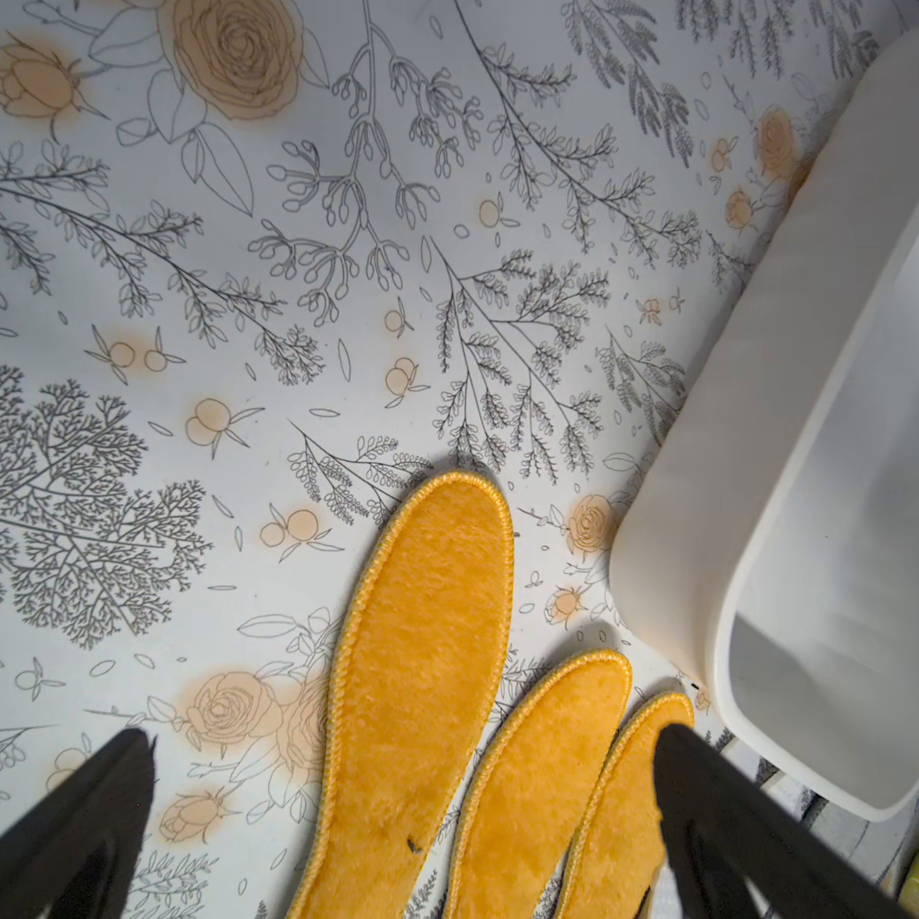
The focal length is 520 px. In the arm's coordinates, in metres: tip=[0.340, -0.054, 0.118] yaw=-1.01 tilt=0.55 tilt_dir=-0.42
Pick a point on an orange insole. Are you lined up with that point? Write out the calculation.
Orange insole: at (426, 626)
Where the gripper would land: (267, 562)
Error right in the picture: about 0.061 m
Error up in the picture: about -0.033 m
Picture right, in the arm's axes = (cos(yaw), sin(yaw)) = (cos(-1.01), sin(-1.01)) = (0.532, -0.847)
Picture up, in the arm's axes = (-sin(yaw), cos(yaw)) = (0.847, 0.532)
Move = error right * picture right + error up * picture up = 0.061 * (0.532, -0.847) + (-0.033) * (0.847, 0.532) = (0.005, -0.069) m
Goal = tip + move = (0.340, -0.054) + (0.005, -0.069) = (0.345, -0.123) m
Length of the move = sqrt(0.005^2 + (-0.069)^2) = 0.069 m
Lined up (within 0.02 m)? 0.069 >= 0.02, so no
